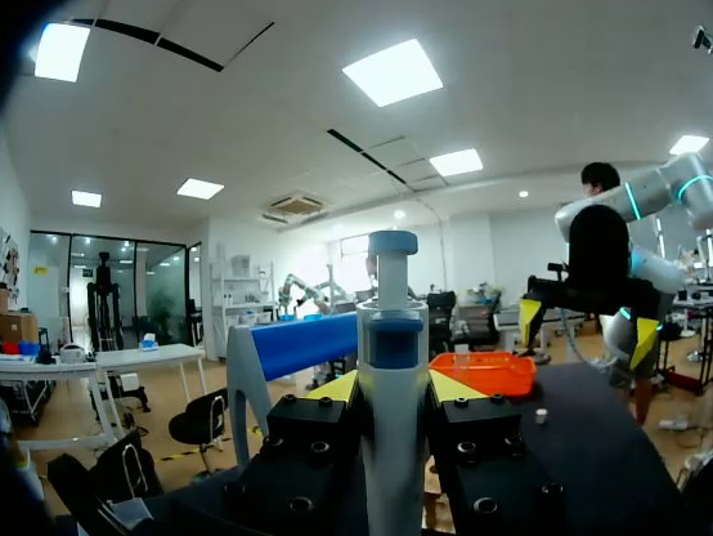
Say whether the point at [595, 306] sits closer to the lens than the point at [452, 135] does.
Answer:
Yes
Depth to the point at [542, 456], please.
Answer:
It's roughly 0.29 m from the lens.
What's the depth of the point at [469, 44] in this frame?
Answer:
Somewhere near 1.31 m.
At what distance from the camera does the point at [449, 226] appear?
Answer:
I'd estimate 5.37 m.
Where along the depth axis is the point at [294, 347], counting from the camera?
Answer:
I'd say 0.35 m.
